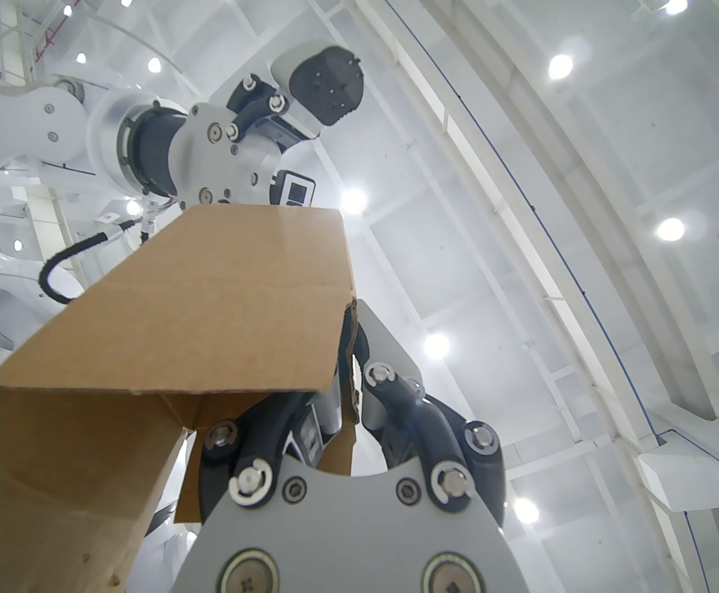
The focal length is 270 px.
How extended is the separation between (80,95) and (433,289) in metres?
7.812

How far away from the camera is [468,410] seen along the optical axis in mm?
7550

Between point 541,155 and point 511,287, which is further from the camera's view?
point 511,287

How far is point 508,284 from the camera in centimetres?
669.6

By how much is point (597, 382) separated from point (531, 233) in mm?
3282

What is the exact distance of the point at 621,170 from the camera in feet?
16.624

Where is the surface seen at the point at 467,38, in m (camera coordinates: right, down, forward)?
(2.392, -5.422, 5.090)

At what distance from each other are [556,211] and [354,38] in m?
6.670

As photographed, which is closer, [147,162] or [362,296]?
[147,162]

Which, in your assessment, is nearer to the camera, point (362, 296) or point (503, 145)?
point (503, 145)

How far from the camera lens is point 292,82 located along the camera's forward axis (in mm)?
133

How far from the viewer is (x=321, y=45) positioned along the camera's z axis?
0.406 ft

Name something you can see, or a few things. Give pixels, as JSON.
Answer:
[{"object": "carton", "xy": [191, 315]}]

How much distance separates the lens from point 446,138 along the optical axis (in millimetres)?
5778

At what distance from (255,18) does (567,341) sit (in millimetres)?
11352

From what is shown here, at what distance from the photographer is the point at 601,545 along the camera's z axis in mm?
5927

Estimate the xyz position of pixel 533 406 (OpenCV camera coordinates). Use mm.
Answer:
(4749, 2659, 6779)

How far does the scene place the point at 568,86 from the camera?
5143 millimetres
